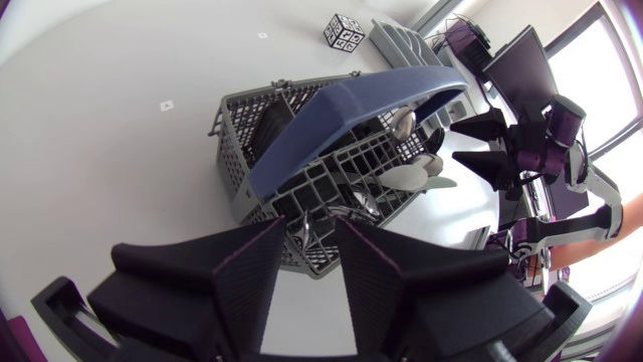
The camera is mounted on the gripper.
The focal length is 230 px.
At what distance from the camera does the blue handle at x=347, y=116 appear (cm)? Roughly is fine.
Estimated at 8 centimeters.

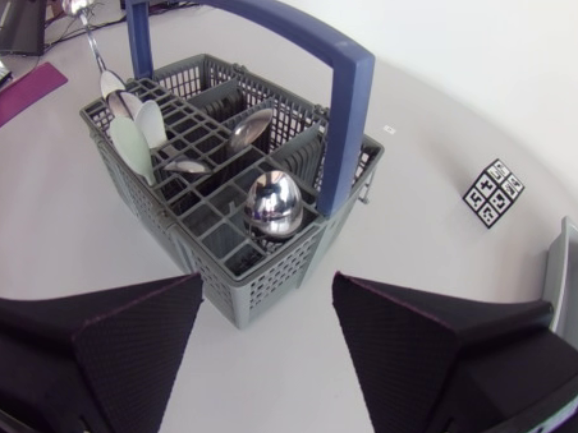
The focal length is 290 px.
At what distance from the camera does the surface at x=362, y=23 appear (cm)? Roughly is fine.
Estimated at 57 centimeters.

